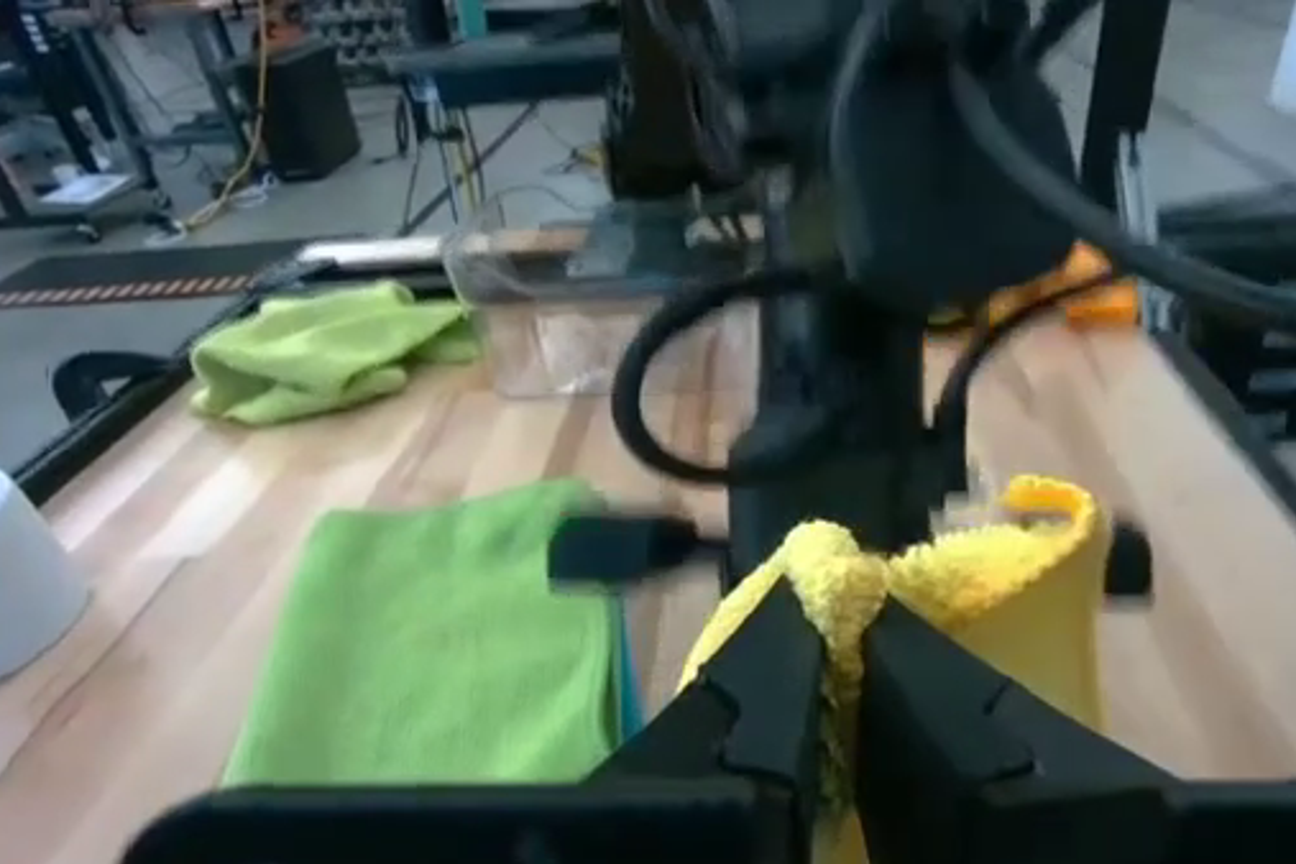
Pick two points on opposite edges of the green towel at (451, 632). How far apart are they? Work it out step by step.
Actual size ≈ 14.7 cm
Edges: (277, 636), (614, 630)
Size in the image = √((614 - 277)² + (636 - 630)²) = 337 px
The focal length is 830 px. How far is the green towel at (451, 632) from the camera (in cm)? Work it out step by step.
Depth = focal length × actual size / size in the image = 830 × 14.7 / 337 = 36.2 cm
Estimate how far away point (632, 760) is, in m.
0.061
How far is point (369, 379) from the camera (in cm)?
58.5
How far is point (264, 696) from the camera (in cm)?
32.9
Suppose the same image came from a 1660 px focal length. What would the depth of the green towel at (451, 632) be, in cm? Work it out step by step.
Depth = focal length × actual size / size in the image = 1660 × 14.7 / 337 = 72.4 cm
